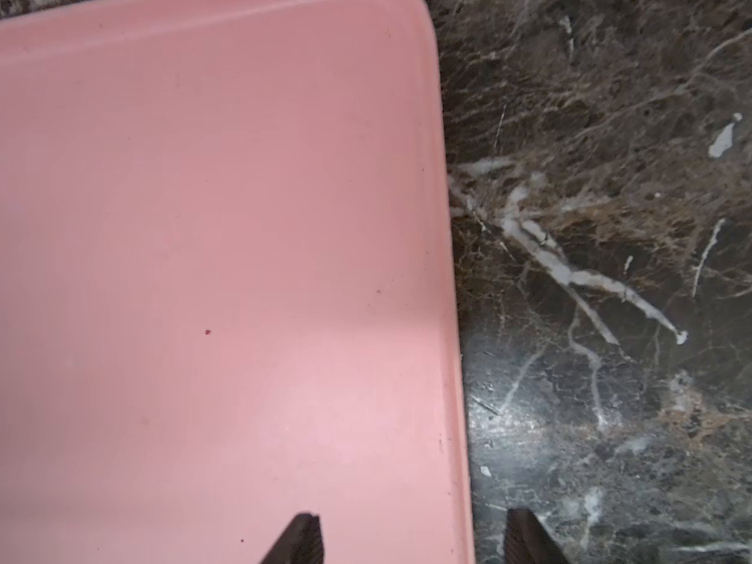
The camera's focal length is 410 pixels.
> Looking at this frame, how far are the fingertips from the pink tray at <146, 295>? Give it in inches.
6.3
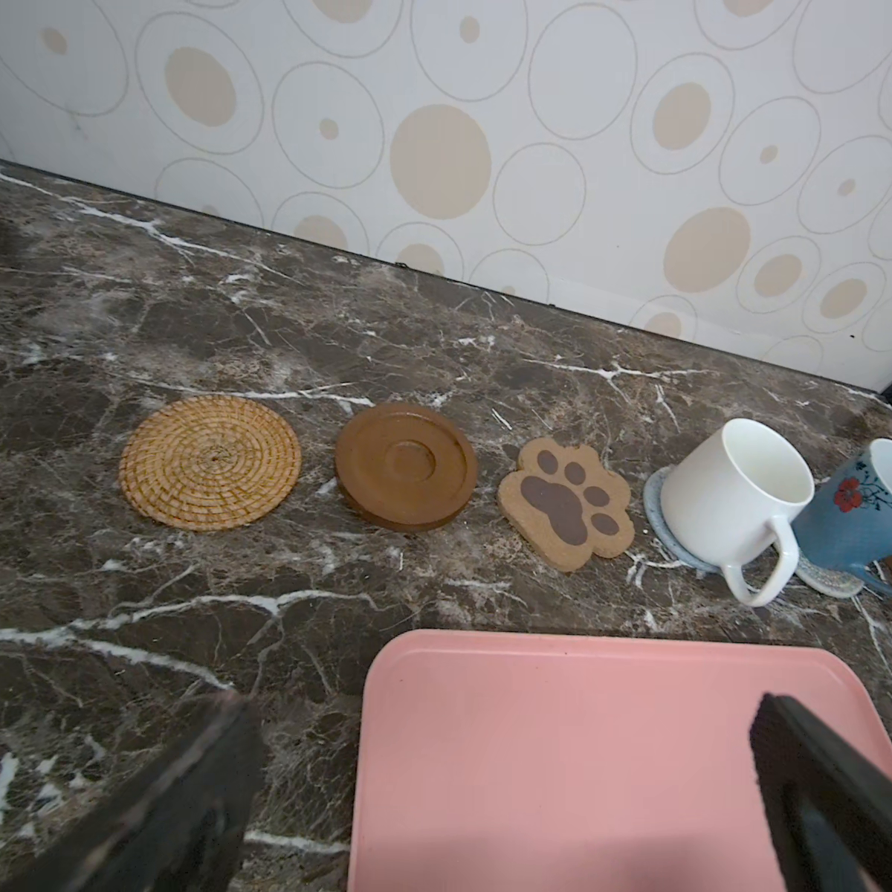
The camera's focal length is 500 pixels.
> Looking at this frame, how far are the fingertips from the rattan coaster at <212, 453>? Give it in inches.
12.6
